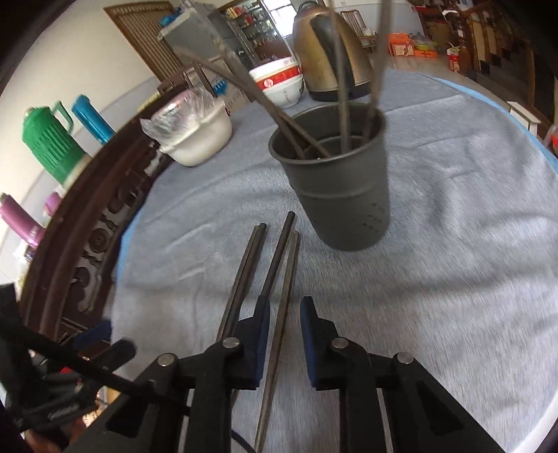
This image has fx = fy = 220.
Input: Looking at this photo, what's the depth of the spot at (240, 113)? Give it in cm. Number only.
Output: 53.4
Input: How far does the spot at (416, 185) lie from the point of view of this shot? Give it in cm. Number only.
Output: 18.5
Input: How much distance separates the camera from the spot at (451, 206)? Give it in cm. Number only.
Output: 15.3
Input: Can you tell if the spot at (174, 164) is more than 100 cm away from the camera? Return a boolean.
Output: False
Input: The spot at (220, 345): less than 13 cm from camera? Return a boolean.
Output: True
